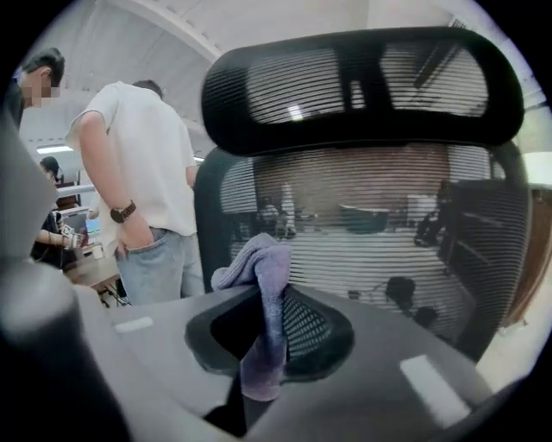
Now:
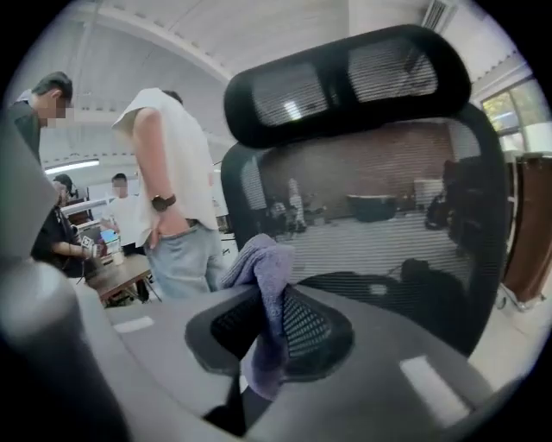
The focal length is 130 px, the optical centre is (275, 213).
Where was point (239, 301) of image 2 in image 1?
on the gripper
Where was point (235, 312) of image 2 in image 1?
on the gripper
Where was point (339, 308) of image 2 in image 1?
on the gripper
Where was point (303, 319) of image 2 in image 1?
on the gripper
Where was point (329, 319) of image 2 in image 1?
on the gripper
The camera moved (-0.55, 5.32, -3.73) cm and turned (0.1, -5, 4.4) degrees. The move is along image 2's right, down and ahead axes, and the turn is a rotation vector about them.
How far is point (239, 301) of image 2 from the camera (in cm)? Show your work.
In image 1: it moves with the camera, so can't triangulate
Estimated depth ≈ 6.9 cm
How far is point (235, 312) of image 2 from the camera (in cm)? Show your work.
In image 1: it moves with the camera, so can't triangulate
Estimated depth ≈ 6.4 cm
